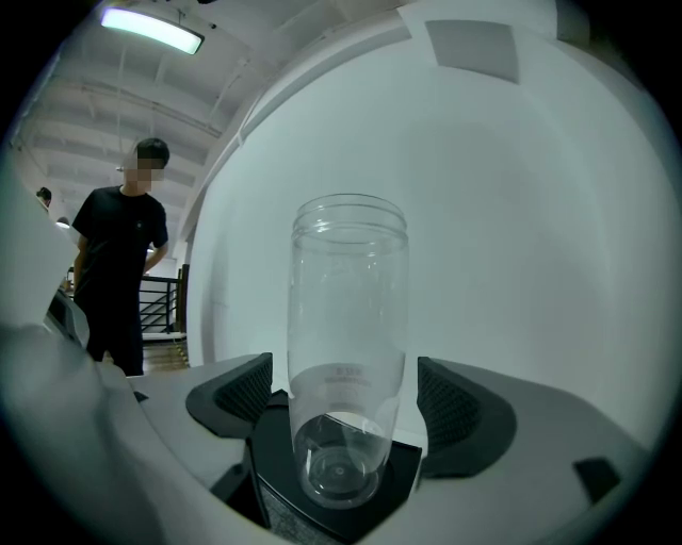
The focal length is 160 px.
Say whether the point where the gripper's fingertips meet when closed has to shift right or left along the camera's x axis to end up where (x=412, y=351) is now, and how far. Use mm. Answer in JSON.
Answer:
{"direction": "right", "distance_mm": 112}

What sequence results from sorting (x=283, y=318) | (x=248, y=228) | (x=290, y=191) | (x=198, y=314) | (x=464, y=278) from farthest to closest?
(x=198, y=314)
(x=248, y=228)
(x=290, y=191)
(x=283, y=318)
(x=464, y=278)

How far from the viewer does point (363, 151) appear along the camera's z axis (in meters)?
0.305

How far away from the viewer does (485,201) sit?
17.8 cm

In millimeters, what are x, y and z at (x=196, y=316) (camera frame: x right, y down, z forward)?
(-1046, 313, 907)

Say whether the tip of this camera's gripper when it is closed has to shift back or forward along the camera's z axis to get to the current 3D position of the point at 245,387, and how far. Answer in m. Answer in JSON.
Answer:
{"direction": "back", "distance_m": 0.057}

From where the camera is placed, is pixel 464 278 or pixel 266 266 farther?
pixel 266 266

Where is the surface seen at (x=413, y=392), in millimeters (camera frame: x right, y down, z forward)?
(110, 181, 200)

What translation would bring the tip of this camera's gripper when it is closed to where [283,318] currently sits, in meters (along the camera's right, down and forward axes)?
(-0.132, 0.057, 0.261)

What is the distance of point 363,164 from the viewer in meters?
0.301

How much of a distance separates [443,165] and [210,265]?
3.596 feet

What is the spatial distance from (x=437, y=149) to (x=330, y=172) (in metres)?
0.235

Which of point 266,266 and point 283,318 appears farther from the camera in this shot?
point 266,266

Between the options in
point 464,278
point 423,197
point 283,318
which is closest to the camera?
point 464,278

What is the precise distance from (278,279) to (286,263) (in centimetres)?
4.7

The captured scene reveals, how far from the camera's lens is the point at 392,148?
0.882 feet

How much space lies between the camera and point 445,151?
212mm

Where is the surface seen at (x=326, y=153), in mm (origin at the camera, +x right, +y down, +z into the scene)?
(-40, -316, 368)

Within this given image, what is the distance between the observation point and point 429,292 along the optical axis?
213mm

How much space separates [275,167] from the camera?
50.8cm

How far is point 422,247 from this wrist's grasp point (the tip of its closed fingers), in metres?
0.197

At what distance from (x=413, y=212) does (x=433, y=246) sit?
0.065m

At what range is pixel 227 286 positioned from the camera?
585 millimetres

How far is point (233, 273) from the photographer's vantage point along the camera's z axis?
560 millimetres

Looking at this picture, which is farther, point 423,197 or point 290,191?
point 290,191

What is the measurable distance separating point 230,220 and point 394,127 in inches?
30.37

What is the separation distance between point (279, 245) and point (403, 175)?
334 millimetres
